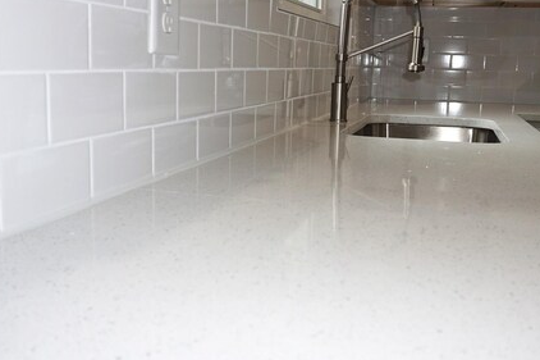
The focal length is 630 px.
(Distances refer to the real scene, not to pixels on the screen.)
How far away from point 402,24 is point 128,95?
247cm

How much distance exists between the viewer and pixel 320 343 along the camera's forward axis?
41 centimetres

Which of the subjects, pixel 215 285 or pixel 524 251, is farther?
pixel 524 251

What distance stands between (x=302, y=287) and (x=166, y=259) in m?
0.14

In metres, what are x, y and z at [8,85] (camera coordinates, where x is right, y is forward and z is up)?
(-0.26, 0.63, 0.09)

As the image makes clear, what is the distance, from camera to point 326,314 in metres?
0.46

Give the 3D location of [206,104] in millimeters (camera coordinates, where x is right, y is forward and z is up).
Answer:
(-114, 1140, 137)

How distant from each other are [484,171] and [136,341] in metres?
0.83

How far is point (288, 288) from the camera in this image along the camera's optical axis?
51 cm

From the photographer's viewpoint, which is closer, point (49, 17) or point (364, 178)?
point (49, 17)

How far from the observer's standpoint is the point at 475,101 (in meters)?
3.06

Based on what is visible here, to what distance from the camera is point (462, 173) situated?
1.07 metres

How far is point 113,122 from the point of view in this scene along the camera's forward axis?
2.74 ft

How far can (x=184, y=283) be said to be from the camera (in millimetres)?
516

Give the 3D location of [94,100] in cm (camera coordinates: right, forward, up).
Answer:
(-22, 79, 10)

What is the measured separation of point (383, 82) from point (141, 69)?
2.38 m

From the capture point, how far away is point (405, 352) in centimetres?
40

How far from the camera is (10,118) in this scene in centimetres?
64

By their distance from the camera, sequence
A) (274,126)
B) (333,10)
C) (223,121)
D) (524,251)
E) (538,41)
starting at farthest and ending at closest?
1. (538,41)
2. (333,10)
3. (274,126)
4. (223,121)
5. (524,251)

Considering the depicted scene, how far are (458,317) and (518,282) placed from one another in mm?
104

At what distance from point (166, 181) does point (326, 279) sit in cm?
47

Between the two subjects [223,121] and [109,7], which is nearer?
[109,7]

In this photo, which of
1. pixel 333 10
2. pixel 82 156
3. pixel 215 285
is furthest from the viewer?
pixel 333 10
